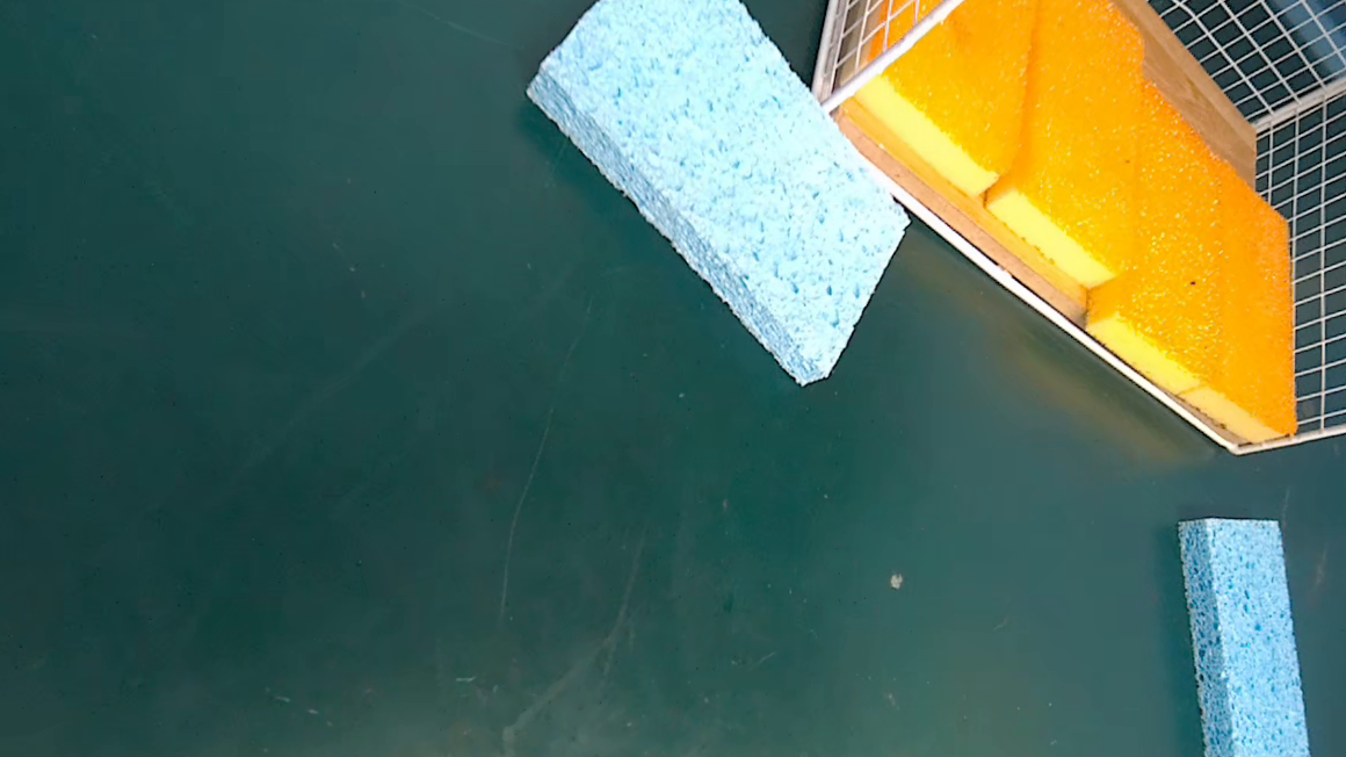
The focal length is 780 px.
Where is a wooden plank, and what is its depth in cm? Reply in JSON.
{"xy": [960, 214], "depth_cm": 29.1}
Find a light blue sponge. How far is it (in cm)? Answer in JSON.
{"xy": [666, 83], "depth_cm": 22.6}
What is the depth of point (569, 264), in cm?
21.9
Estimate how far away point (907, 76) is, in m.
0.259
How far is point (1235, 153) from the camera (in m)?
0.427
